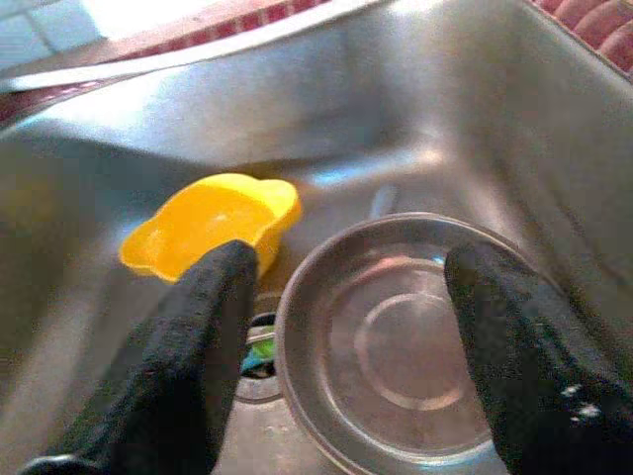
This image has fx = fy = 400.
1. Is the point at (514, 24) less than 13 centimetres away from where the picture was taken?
No.
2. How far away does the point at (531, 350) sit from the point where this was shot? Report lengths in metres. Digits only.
0.063
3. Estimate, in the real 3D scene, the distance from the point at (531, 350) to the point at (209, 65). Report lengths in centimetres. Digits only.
25.4
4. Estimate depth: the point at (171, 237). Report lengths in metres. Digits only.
0.302
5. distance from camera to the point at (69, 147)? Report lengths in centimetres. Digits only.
29.1
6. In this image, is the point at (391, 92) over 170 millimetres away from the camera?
Yes.
